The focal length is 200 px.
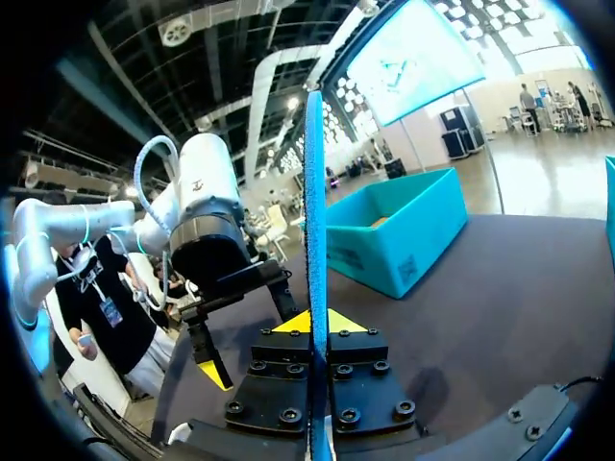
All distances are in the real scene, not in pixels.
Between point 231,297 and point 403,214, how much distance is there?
0.277m

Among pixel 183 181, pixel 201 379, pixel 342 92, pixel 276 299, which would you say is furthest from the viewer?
pixel 342 92

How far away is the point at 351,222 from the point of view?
691 mm

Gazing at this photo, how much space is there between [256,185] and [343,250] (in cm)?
693.7

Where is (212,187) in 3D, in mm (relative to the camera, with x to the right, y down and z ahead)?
(-133, -60, 220)

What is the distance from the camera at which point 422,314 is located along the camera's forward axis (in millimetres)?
270

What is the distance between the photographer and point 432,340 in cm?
21.7

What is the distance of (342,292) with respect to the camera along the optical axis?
0.441m

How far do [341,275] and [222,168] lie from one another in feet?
1.256

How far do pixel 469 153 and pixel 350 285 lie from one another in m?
5.505

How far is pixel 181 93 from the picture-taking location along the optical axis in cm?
314.0

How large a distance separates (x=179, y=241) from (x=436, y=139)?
553.8 centimetres

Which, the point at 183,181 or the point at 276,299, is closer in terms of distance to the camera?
the point at 276,299

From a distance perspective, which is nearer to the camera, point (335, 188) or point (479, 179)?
point (479, 179)

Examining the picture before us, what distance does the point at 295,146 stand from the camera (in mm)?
6682

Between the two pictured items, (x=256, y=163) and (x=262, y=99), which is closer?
(x=262, y=99)

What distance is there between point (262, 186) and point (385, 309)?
22.995 feet

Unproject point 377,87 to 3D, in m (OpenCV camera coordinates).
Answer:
(0.435, -1.147, 1.211)

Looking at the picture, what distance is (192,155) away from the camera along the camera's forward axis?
248 mm

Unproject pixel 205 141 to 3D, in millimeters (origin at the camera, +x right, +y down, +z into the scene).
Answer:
(-192, -157, 270)

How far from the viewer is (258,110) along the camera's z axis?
517.4 centimetres

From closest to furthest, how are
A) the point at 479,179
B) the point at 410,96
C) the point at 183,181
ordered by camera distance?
the point at 183,181 < the point at 410,96 < the point at 479,179

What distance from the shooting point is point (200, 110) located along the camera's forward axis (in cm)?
415.7
